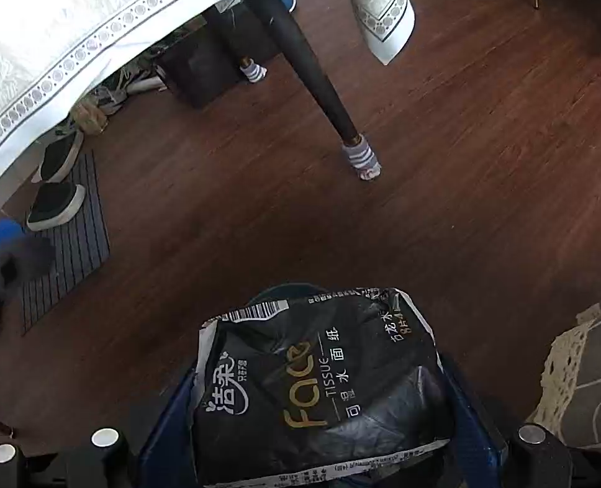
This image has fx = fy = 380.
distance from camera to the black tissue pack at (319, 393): 9.1 cm.
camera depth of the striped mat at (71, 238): 94.2 cm.
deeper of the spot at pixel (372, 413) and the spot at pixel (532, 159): The spot at pixel (532, 159).
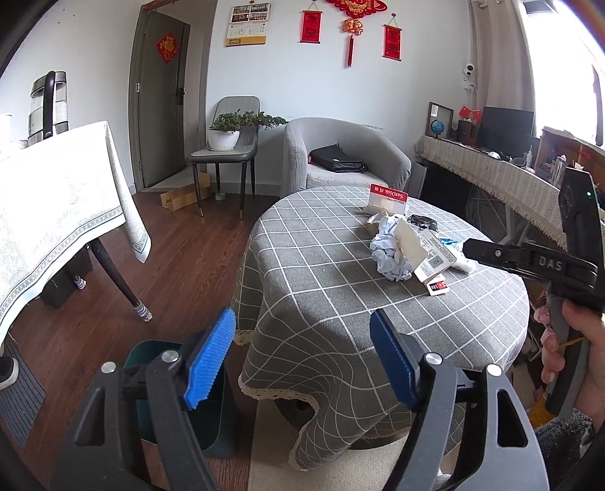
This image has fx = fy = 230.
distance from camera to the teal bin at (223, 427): 29.9 cm.
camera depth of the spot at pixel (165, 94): 181.1 cm.
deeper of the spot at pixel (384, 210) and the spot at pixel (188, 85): The spot at pixel (188, 85).
